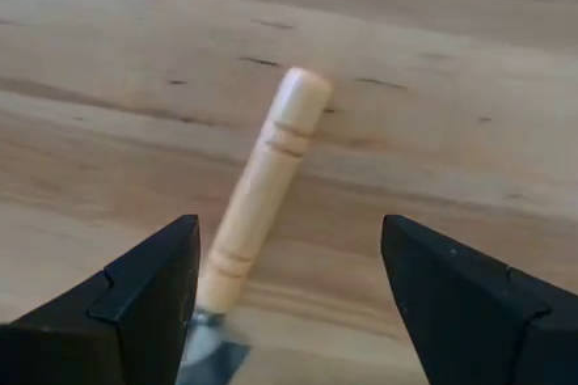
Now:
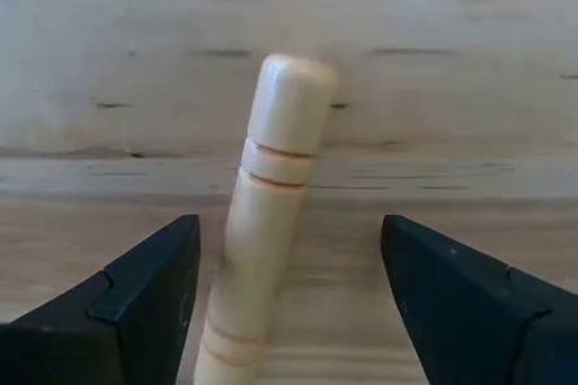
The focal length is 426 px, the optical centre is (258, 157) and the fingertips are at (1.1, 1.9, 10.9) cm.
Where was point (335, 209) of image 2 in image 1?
[316, 183]
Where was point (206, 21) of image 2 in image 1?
[254, 39]
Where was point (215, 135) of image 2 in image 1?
[242, 116]
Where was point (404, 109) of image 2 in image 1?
[372, 120]
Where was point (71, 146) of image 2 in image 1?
[142, 105]
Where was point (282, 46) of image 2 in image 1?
[301, 63]
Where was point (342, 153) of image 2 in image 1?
[327, 144]
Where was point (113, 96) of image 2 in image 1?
[180, 77]
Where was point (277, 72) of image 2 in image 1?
[294, 79]
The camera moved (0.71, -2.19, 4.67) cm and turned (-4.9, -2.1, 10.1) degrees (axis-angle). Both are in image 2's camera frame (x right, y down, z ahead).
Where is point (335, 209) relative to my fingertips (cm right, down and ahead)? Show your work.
In image 1: (316, 183)
Lens distortion: small
With the camera's turn undone = (316, 183) rotated by (4.9, 2.1, -10.1) degrees = (332, 135)
Disparity in y = 135 - 209 = -74 px
Pixels from centre = 135 - 157 = -22 px
Depth = (focal length × move down - pixels from centre × move ahead) / disparity = (426 × (-2.19) - (-22) × 4.67) / (-74) = (-932.94 - (-102.74)) / (-74) = -830.2 / (-74) = 11.2 cm
Right of the camera = (x - centre x) × depth / focal length = (335 - 258) × 11.2 / 426 = 2.0 cm
Down from the camera = (y - centre y) × depth / focal length = (209 - 157) × 11.2 / 426 = 1.4 cm
Offset = (right, down, depth) - fingertips = (2.0, 1.4, 11.2) - (1.1, 1.9, 10.9) = (0.9, -0.5, 0.3) cm
If I closed now, would that point be between the fingertips? yes
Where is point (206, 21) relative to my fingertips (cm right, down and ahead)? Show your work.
In image 1: (254, 39)
Lens distortion: small
With the camera's turn undone = (254, 39) rotated by (4.9, 2.1, -10.1) degrees = (245, 0)
Disparity in x = 245 - 206 = 39 px
Pixels from centre = 245 - 258 = -13 px
Depth = (focal length × move right - pixels from centre × move ahead) / disparity = (426 × 0.71 - (-13) × 4.67) / 39 = (302.46 - (-60.71)) / 39 = 363.17 / 39 = 9.3 cm
Right of the camera = (x - centre x) × depth / focal length = (206 - 258) × 9.3 / 426 = -1.1 cm
Down from the camera = (y - centre y) × depth / focal length = (21 - 157) × 9.3 / 426 = -3.0 cm
Offset = (right, down, depth) - fingertips = (-1.1, -3.0, 9.3) - (1.1, 1.9, 10.9) = (-2.2, -4.9, -1.6) cm
If I closed now, would that point be between the fingertips? no
